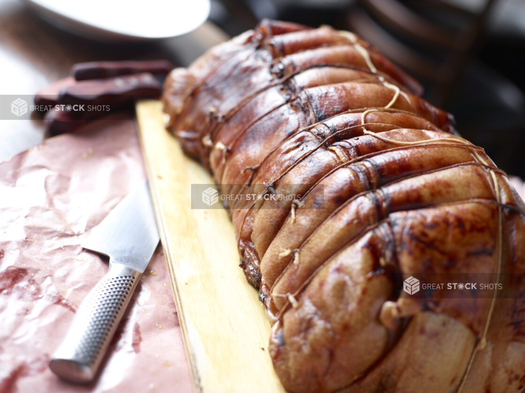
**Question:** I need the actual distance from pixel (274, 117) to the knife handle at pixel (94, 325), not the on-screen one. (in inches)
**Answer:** approx. 12 inches

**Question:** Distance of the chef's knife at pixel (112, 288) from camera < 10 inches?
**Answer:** no

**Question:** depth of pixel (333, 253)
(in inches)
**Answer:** approx. 25 inches

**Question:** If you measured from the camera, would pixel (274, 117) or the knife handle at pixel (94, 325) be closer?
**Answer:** the knife handle at pixel (94, 325)

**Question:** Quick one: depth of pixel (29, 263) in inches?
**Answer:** approx. 28 inches

